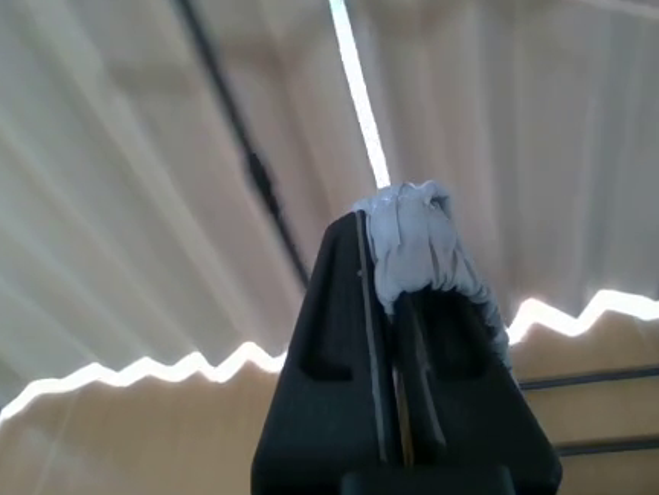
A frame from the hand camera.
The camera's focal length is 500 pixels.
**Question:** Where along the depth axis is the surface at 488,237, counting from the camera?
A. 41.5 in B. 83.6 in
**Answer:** A. 41.5 in

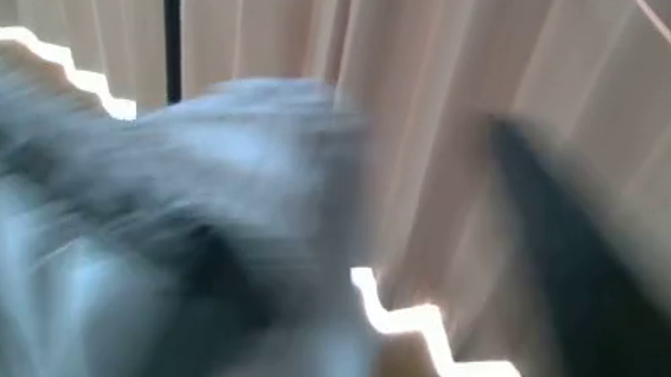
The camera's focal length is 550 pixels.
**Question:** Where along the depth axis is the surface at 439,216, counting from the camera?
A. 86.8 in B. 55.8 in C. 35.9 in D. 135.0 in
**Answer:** C. 35.9 in

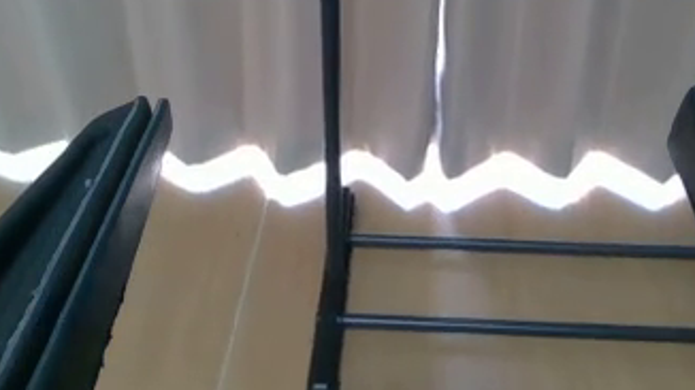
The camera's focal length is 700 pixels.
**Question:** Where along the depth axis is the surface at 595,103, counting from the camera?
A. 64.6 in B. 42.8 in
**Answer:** B. 42.8 in

